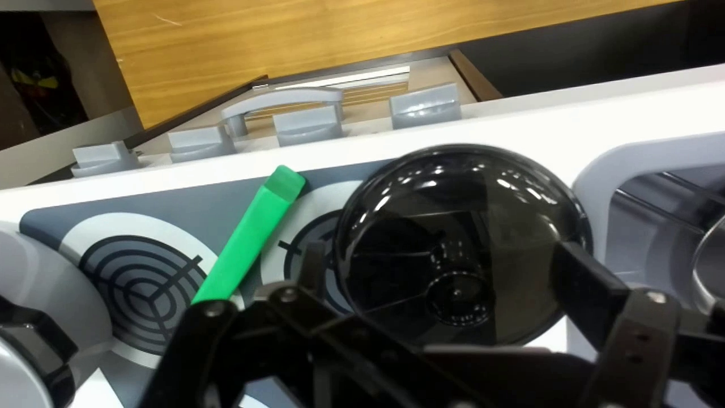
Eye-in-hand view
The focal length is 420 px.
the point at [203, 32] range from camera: 680 millimetres.
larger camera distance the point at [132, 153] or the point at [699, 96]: The point at [132, 153].
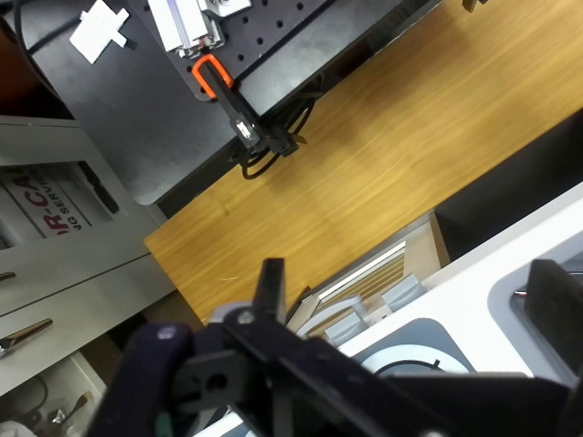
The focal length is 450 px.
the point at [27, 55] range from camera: 544 millimetres.
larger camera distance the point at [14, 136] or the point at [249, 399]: The point at [14, 136].
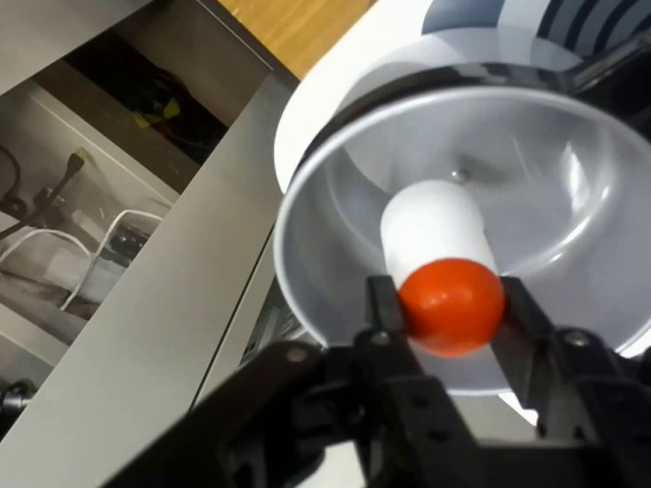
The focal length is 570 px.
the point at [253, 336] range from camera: 620 millimetres.
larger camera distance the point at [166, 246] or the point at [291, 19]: The point at [291, 19].
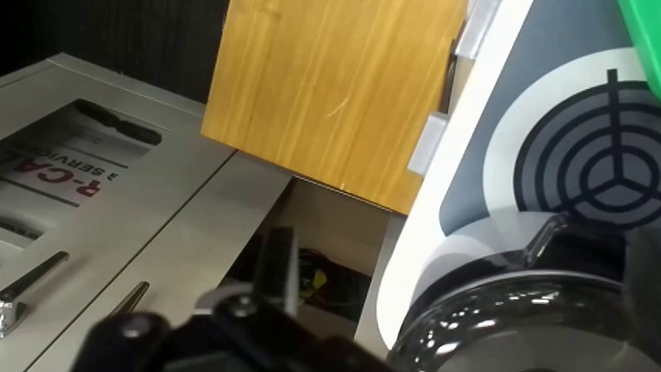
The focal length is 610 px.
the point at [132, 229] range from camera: 853 millimetres.
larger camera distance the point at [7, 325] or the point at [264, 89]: The point at [264, 89].
